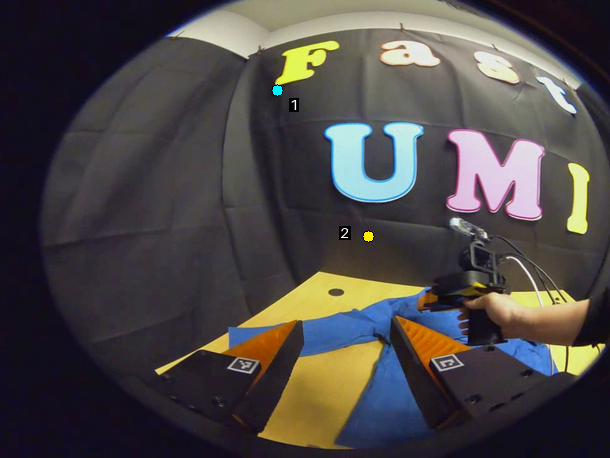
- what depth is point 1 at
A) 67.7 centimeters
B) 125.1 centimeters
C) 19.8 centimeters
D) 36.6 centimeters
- A
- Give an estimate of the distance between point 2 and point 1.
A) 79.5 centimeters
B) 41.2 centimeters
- A
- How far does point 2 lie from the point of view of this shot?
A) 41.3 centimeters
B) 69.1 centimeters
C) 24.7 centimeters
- B
